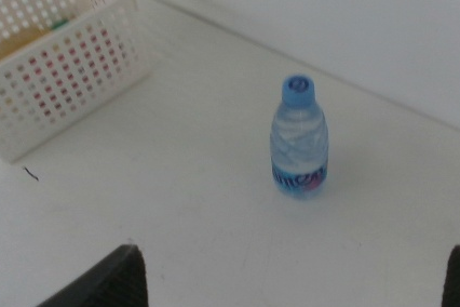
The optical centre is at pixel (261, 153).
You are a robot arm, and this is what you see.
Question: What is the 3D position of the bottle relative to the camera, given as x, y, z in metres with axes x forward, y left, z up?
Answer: (0.496, -0.038, 0.014)

